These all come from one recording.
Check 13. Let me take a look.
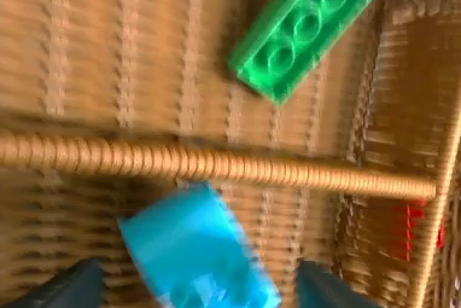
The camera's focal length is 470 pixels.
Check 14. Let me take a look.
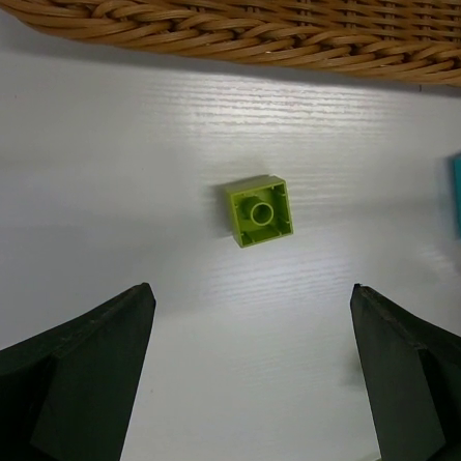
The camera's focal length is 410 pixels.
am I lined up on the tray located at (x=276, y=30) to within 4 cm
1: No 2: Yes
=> 1
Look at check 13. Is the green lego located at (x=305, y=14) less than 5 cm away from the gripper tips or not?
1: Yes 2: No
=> 2
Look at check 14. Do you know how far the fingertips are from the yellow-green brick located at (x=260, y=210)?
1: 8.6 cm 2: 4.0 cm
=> 1
